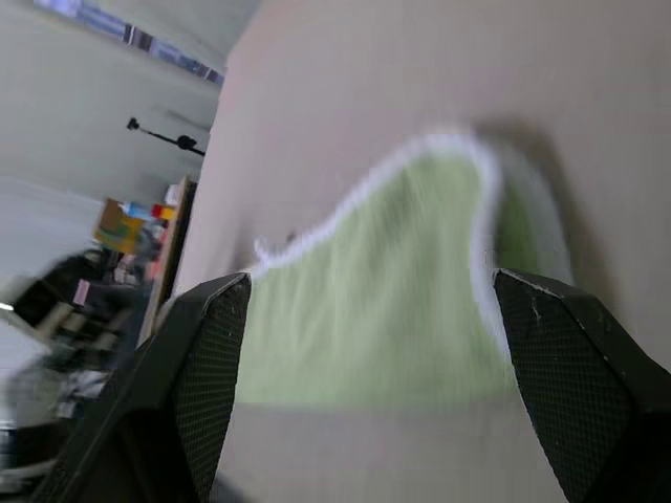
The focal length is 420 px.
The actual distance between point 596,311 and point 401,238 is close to 147 mm.
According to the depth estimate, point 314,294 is 282 mm from the camera.
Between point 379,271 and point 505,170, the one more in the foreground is point 505,170.
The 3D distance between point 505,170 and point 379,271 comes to 86 mm.
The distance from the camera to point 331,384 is 243 mm.
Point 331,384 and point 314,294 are 63 mm apart.
